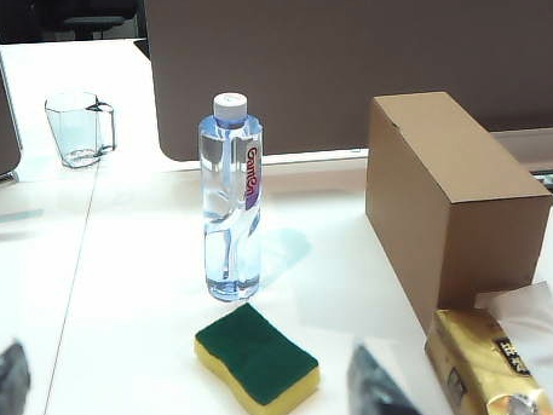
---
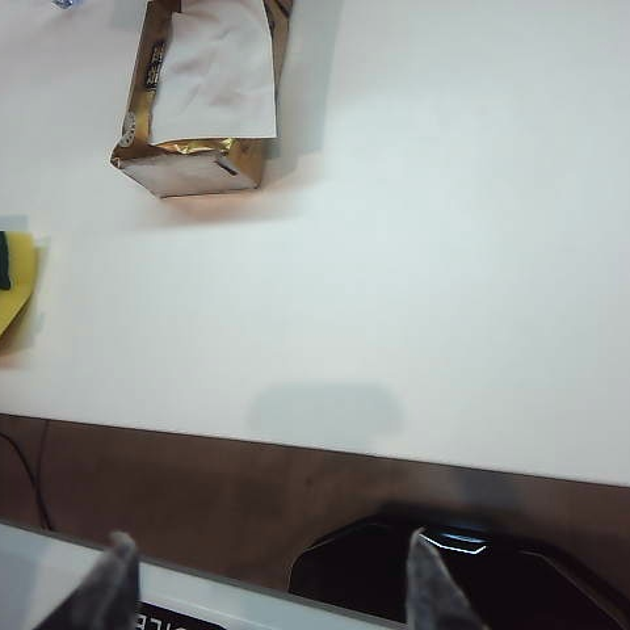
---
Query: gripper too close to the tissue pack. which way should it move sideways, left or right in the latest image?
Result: right
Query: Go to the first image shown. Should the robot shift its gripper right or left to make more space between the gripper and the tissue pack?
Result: left
